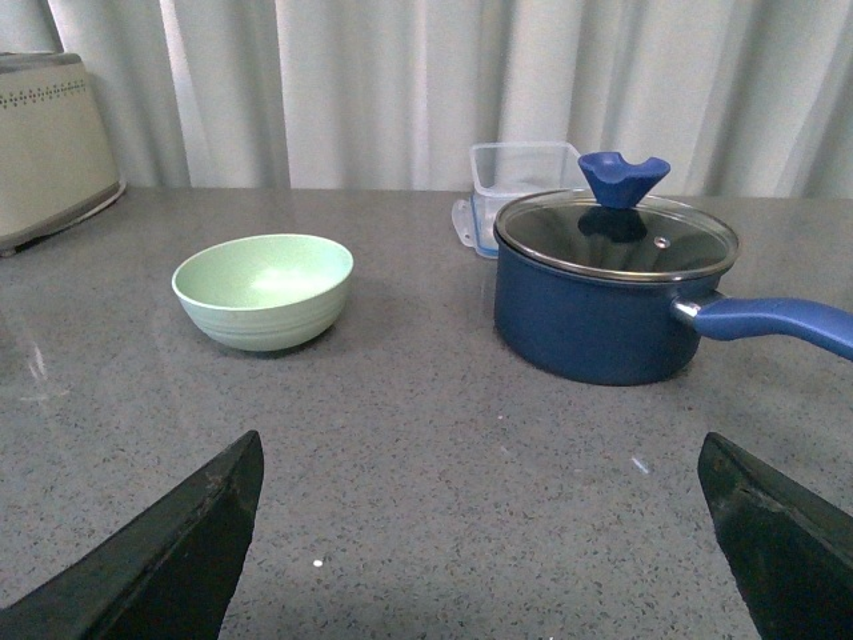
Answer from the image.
Need the left-right offset of the pot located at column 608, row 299 wrt the fingertips. Answer: right by 10.4 cm
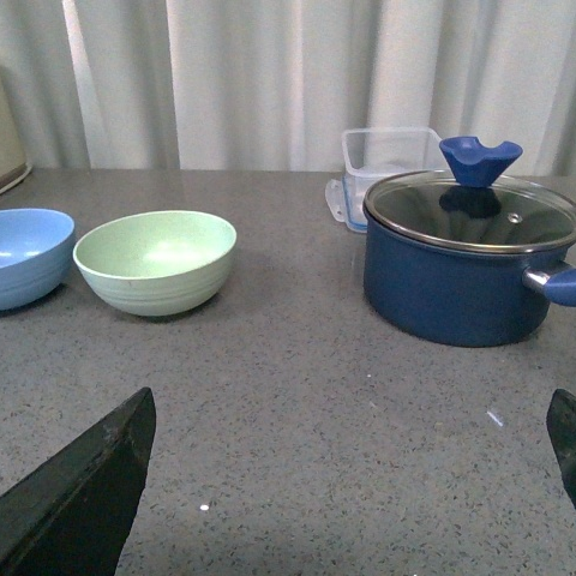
Need the left-right offset of the pot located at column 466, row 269 wrt the fingertips. Answer: right by 10.3 cm
